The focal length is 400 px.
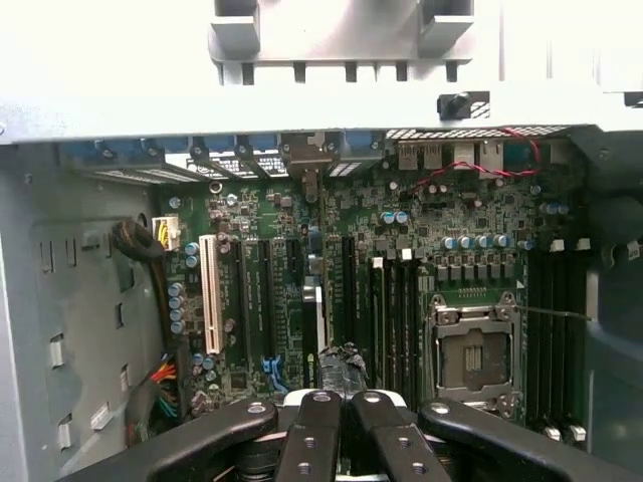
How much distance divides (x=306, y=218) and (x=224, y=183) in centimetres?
6.5

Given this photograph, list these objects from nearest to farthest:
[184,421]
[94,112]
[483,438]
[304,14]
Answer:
[483,438]
[94,112]
[184,421]
[304,14]

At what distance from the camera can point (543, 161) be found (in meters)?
0.29

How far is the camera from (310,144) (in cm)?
18.2

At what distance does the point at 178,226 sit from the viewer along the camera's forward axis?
28.9 cm

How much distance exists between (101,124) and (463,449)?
5.98 inches

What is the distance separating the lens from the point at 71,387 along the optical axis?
185 millimetres

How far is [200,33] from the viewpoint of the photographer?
0.965 ft

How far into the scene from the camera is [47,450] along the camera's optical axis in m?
0.17

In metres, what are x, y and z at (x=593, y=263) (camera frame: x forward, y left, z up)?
(0.299, -0.208, -0.014)

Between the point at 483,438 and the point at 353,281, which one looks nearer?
the point at 483,438

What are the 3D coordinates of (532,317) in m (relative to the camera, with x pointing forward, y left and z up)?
(0.307, -0.166, -0.056)

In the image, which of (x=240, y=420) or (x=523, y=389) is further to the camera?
(x=523, y=389)

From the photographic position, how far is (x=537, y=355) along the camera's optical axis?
30.9cm

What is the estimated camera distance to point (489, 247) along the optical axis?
30.1 centimetres

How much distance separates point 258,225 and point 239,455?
21.2 cm

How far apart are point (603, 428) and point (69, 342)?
0.36 meters

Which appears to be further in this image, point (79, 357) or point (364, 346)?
point (364, 346)

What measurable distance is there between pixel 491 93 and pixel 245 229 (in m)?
0.20

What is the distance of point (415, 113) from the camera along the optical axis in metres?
0.14

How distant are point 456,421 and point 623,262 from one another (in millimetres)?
255

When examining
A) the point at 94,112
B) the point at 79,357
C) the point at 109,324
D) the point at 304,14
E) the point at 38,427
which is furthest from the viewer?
the point at 304,14

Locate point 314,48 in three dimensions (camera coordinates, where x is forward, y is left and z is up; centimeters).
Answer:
(29.9, 0.4, 15.0)
